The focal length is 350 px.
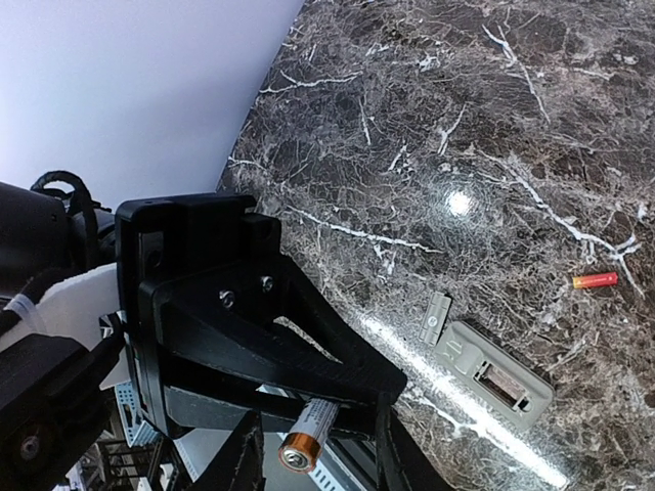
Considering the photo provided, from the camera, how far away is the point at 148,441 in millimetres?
790

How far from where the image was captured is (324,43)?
1.877 feet

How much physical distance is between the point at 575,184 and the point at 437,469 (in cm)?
33.3

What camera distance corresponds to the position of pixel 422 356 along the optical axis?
36.5 cm

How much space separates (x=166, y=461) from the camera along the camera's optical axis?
760 millimetres

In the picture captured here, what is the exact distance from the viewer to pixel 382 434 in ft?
0.264

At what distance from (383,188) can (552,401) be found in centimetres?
31.7

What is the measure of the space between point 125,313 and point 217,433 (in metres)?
0.628

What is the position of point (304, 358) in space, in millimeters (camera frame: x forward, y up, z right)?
(99, -33, -4)

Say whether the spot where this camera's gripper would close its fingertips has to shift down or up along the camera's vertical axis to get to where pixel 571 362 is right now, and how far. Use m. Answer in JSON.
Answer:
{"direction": "down", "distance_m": 0.055}

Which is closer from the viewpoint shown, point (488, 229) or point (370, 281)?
point (488, 229)

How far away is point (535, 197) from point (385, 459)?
0.319 m

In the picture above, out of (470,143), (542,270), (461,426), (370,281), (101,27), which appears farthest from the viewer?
(101,27)

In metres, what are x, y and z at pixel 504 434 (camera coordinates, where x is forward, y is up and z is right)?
(0.282, -0.188, 0.186)

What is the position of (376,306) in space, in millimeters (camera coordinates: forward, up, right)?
(420, -73, 71)

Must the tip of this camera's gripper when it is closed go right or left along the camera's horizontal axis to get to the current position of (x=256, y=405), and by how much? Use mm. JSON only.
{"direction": "left", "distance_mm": 21}

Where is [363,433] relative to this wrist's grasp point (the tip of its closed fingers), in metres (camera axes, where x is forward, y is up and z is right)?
(0.006, -0.007, 0.014)

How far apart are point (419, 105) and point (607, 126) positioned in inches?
9.29

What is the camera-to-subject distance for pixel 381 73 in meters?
0.469

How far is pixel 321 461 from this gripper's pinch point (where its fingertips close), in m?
0.419

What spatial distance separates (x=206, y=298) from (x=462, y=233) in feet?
1.034

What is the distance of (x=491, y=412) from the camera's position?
297mm

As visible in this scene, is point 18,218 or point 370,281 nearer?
point 18,218

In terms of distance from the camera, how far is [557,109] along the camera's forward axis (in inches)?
11.39

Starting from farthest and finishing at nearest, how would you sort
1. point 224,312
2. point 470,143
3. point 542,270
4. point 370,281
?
point 370,281 → point 470,143 → point 542,270 → point 224,312

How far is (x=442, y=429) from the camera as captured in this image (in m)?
0.329

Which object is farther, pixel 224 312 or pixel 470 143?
pixel 470 143
